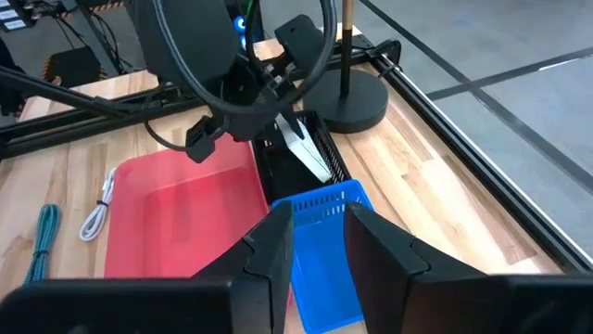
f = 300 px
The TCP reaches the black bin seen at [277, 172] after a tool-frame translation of 3.5 centimeters to the left, 10.2 centimeters down and 29.8 centimeters forward.
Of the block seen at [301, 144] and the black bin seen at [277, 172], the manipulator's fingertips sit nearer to the block.
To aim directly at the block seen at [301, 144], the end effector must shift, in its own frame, down.
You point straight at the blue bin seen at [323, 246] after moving 2.6 centimeters to the right and 17.4 centimeters down.
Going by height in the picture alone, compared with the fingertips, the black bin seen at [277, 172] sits higher.
